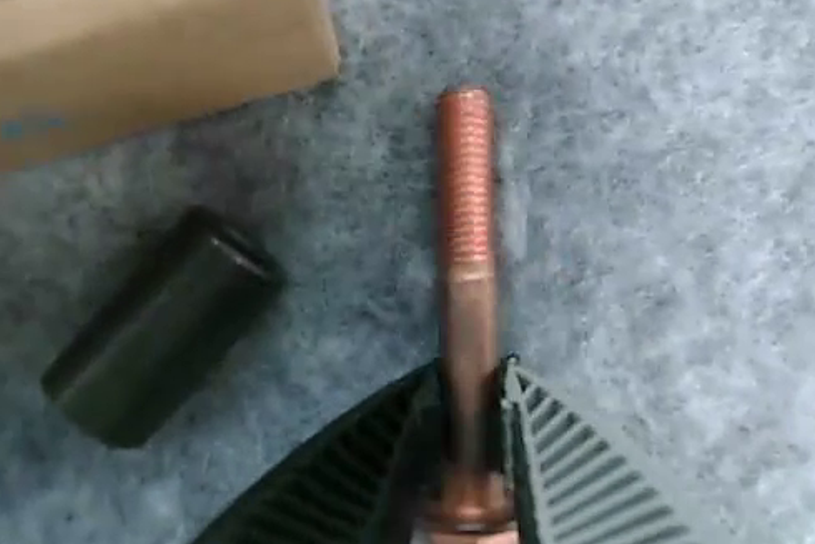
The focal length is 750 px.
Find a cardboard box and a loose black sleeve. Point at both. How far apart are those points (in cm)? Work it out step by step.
Cardboard box: at (127, 37), depth ≈ 7.2 cm
Loose black sleeve: at (158, 330), depth ≈ 10.7 cm
Offset in the image plane ≈ 3.3 cm
Depth offset = 10.7 - 7.2 = 3.5 cm
Total distance = √(offset in the image plane² + depth offset²) = √(3.3² + 3.5²) = 4.8 cm
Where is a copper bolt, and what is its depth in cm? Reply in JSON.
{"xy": [464, 193], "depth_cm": 11.6}
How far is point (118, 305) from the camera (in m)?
0.108
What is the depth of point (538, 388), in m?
0.113
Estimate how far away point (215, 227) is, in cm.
10.8
